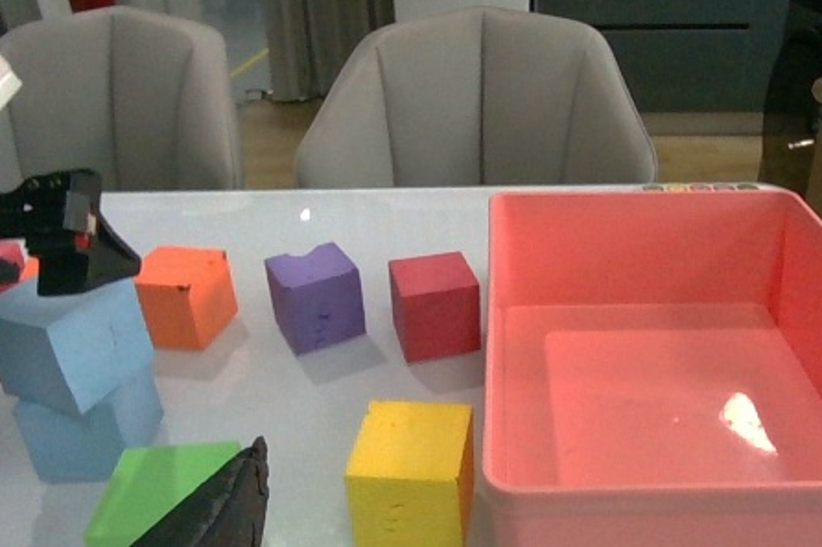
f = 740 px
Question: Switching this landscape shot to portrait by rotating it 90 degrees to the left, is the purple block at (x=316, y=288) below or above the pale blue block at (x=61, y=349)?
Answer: Above.

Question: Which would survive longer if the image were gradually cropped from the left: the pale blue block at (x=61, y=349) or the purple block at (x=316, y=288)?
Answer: The purple block.

